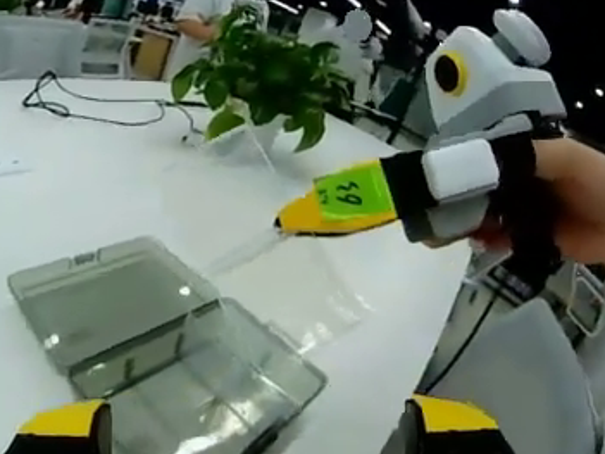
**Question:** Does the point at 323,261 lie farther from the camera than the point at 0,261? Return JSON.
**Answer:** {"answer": true}

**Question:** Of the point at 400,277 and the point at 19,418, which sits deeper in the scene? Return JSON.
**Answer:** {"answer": "point at 400,277"}

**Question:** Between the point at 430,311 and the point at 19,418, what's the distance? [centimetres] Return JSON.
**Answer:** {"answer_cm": 53}

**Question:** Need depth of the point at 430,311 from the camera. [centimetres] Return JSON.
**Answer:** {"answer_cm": 53}

